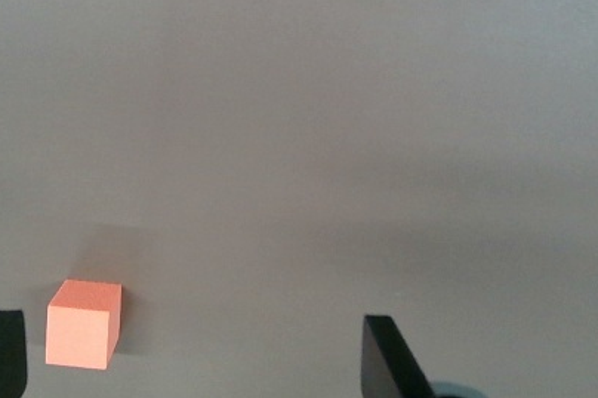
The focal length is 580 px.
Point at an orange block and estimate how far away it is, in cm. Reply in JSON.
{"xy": [83, 308], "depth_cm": 55.6}
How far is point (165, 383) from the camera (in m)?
0.629
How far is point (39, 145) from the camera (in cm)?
57.9
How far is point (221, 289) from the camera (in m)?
0.607
